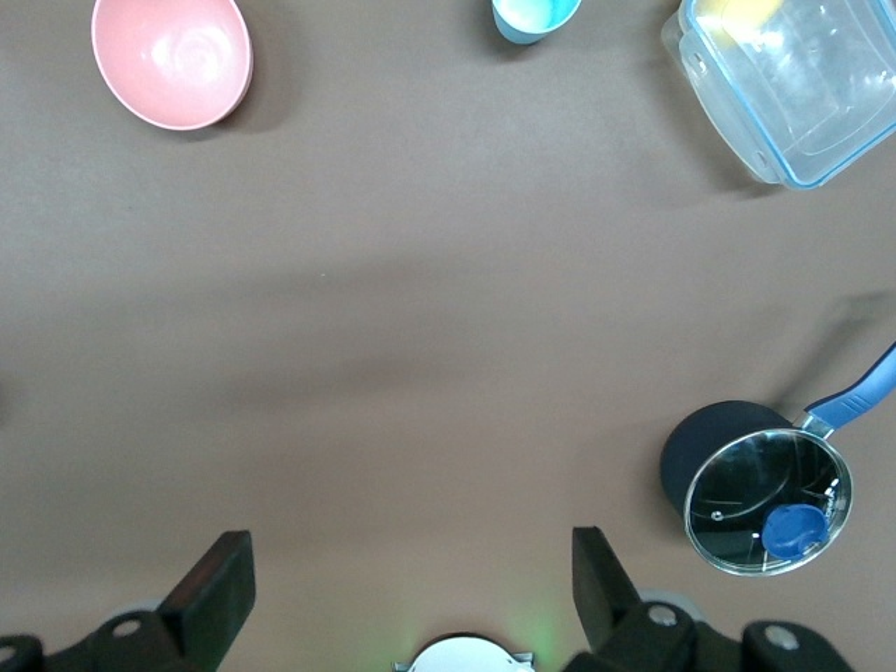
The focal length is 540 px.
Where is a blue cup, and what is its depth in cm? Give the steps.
Location: (524, 21)
Opposite edges: (496, 22), (564, 22)
Size in the image = 564 - 496 = 68 px
Actual size ~ 5.9 cm
Depth = focal length * actual size / size in the image = 540 * 5.9 / 68 = 46.9 cm
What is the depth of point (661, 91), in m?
0.522
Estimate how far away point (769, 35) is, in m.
0.478
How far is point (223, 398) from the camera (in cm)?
61.4
